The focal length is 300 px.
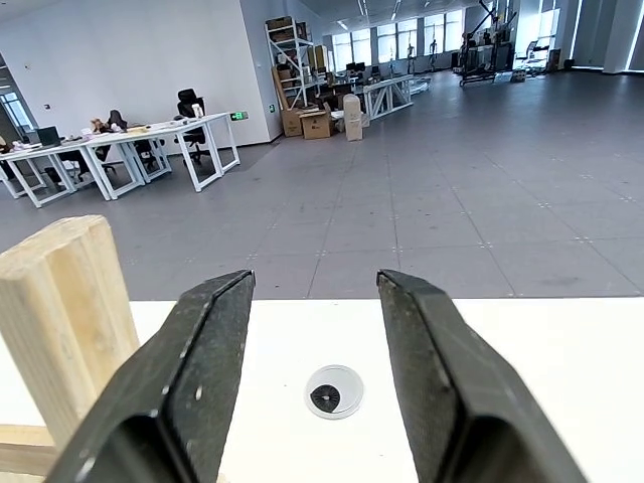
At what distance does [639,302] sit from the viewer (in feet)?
1.086

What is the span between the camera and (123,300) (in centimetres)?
13.7

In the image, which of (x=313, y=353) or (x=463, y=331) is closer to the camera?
(x=463, y=331)

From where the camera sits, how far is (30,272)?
0.097m

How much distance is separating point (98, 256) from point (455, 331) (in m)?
0.133

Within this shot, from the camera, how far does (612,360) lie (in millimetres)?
281

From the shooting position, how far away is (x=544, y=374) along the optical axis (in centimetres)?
28.1

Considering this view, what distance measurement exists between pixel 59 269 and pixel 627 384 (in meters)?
0.404

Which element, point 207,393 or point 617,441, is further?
point 617,441

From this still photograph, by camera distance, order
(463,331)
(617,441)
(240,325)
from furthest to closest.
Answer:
(617,441) > (240,325) > (463,331)

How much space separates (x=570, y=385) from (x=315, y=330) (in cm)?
25.0

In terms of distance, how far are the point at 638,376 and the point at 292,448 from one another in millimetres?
310

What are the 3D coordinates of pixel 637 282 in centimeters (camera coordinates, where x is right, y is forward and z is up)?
(140.2, 132.8, -9.4)

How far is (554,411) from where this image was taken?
254 millimetres

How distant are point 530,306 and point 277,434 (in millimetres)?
309

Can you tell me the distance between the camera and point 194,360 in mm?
60

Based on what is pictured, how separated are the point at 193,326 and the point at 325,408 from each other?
25.8cm

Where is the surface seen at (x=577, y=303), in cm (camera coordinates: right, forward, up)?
(29.1, 34.4, -4.8)

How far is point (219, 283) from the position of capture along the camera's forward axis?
8.3 cm

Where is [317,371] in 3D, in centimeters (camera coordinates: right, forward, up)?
(-0.1, 32.3, -11.7)

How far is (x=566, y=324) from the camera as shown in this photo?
1.060 feet

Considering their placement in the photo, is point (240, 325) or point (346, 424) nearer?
point (240, 325)

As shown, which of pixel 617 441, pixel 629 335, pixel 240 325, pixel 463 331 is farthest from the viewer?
pixel 629 335
